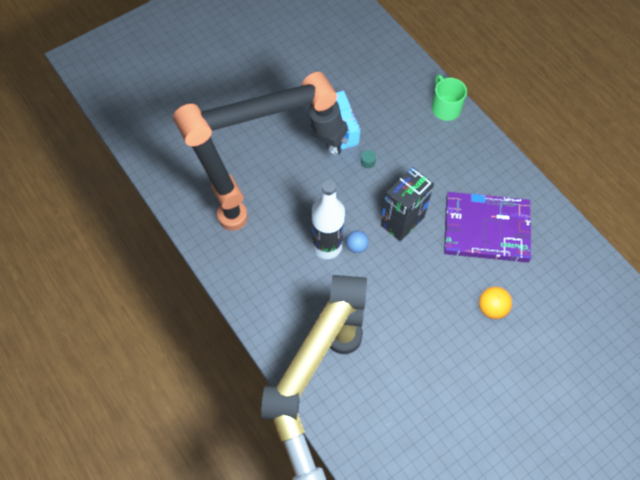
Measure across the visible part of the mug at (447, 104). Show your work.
Actual span ≈ 11.2 cm
Opposite edges: (446, 119), (451, 78)
Span in the image = √((451 - 446)² + (119 - 78)²) = 41 px
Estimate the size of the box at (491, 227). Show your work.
Actual span ≈ 21.4 cm
Opposite edges: (445, 223), (530, 231)
Span in the image = √((530 - 445)² + (231 - 223)²) = 85 px
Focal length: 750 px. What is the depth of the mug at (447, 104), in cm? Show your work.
Distance from the camera = focal length × actual span / span in the image = 750 × 11.2 / 41 = 204.9 cm
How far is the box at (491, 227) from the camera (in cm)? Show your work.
Distance from the camera = focal length × actual span / span in the image = 750 × 21.4 / 85 = 188.8 cm
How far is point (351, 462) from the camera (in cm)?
166.1
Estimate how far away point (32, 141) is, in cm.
281.1
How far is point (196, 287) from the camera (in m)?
2.557
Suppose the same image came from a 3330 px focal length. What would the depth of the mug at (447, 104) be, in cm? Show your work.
Distance from the camera = focal length × actual span / span in the image = 3330 × 11.2 / 41 = 909.7 cm
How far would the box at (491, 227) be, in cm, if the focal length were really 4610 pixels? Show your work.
Distance from the camera = focal length × actual span / span in the image = 4610 × 21.4 / 85 = 1160.6 cm
